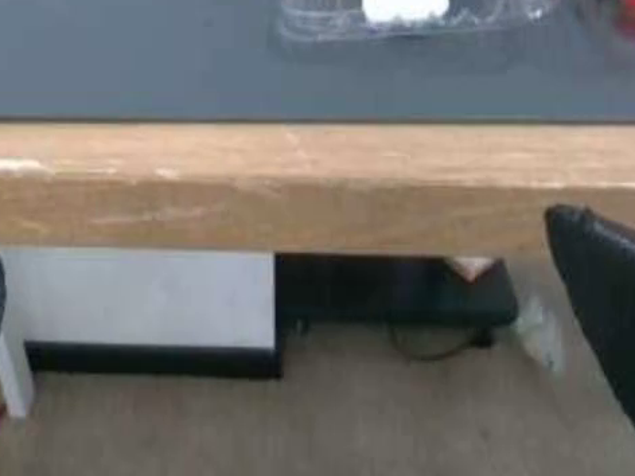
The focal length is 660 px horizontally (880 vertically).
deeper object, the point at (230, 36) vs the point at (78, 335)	point at (78, 335)
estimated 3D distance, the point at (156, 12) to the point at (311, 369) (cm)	91.7
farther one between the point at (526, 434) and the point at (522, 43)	point at (526, 434)
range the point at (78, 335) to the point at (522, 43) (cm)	98.8
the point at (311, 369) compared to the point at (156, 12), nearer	point at (156, 12)
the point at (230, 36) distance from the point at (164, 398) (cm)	89.8
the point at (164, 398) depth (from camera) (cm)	108.7
